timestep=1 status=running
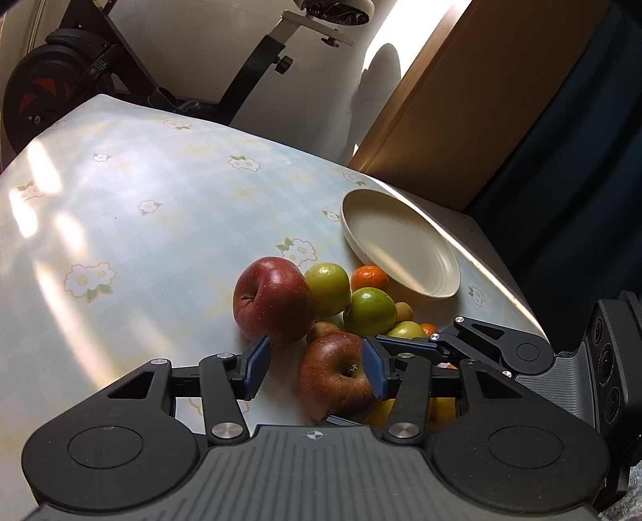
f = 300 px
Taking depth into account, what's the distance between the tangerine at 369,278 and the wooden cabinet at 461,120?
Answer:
Around 44.6 cm.
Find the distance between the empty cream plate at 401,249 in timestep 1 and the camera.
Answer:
Around 38.4 cm.
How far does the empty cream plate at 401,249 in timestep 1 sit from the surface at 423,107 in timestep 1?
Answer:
Around 30.5 cm.
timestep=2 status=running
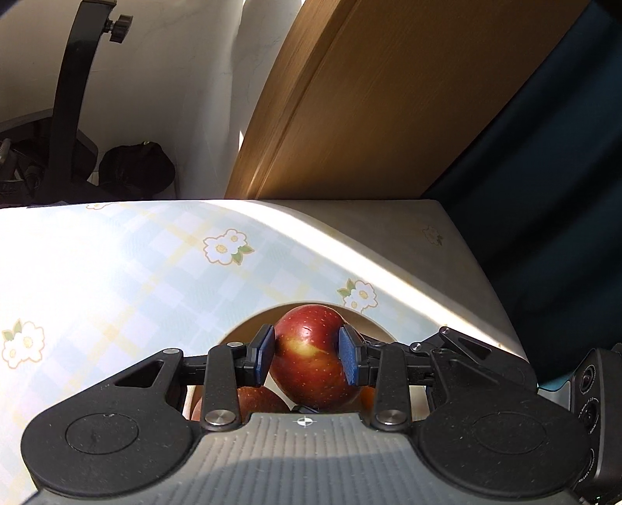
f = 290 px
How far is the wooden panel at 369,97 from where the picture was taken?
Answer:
Around 27.8 cm.
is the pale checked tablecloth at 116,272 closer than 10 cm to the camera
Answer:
No.
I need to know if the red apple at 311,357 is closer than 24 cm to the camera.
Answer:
Yes.
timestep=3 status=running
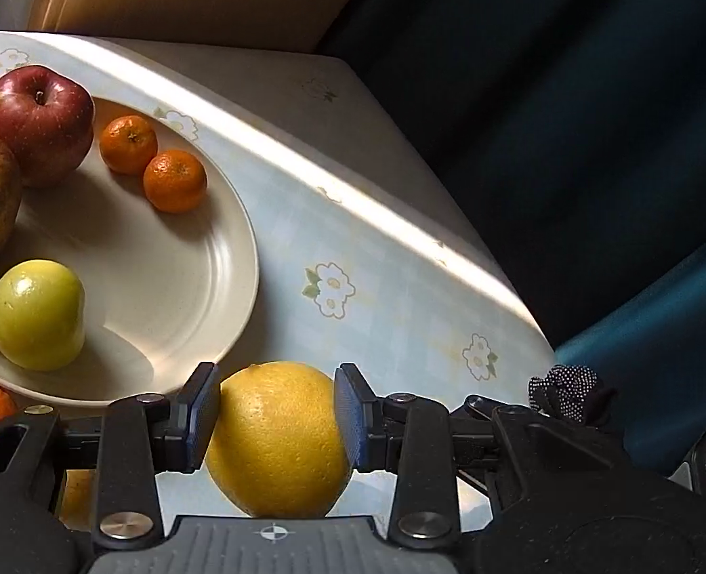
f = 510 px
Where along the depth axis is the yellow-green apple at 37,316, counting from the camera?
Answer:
Around 16.4 cm.
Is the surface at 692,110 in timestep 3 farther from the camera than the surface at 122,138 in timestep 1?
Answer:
Yes.
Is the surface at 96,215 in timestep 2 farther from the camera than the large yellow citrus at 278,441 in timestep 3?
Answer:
Yes.
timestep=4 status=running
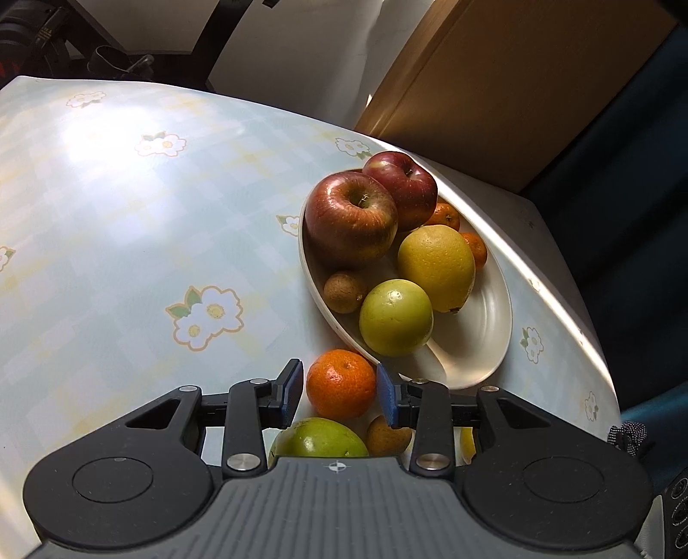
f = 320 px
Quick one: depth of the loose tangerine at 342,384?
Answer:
Around 15.6 cm.
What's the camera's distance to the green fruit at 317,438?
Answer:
Around 12.8 cm.
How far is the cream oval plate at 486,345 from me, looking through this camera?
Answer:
Around 24.3 cm.
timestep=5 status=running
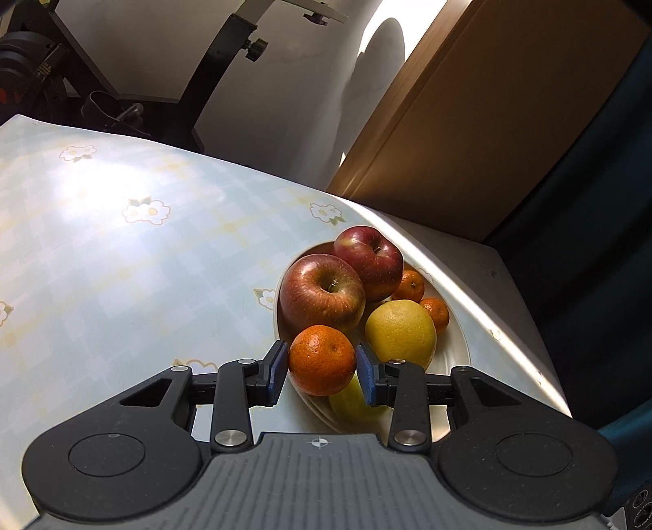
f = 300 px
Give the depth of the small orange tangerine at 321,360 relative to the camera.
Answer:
Around 13.3 cm.
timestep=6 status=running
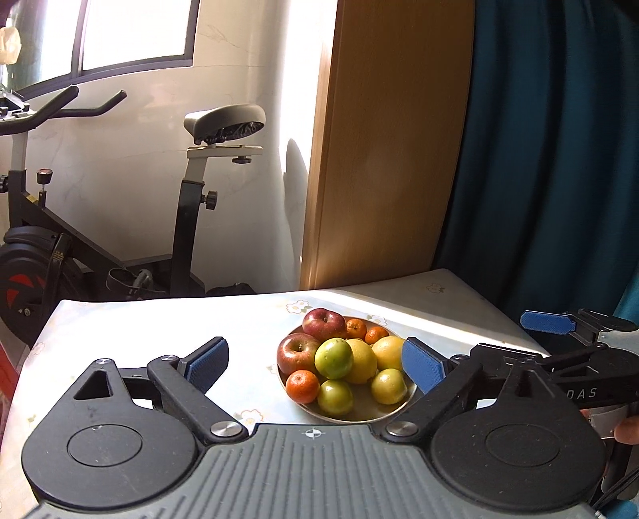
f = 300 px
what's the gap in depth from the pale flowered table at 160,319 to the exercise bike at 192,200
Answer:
Around 26.4 cm.
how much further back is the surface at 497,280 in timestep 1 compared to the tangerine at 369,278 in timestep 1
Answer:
Around 21.4 cm.
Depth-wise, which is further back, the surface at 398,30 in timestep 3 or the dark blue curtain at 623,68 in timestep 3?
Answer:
The surface at 398,30 in timestep 3.
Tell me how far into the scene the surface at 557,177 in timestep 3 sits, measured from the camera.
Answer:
Around 49.4 cm.
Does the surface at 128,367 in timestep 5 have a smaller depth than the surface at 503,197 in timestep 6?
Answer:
Yes.
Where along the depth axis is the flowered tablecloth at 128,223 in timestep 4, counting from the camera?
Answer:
Around 17.5 cm.
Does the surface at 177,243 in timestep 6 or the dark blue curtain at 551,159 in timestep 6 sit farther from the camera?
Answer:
The surface at 177,243 in timestep 6.
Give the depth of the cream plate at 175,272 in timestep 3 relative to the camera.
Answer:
Around 26.7 cm.
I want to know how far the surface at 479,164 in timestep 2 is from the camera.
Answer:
Around 43.1 cm.
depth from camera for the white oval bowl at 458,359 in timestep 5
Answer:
Around 27.3 cm.
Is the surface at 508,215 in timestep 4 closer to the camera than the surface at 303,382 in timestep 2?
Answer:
No.
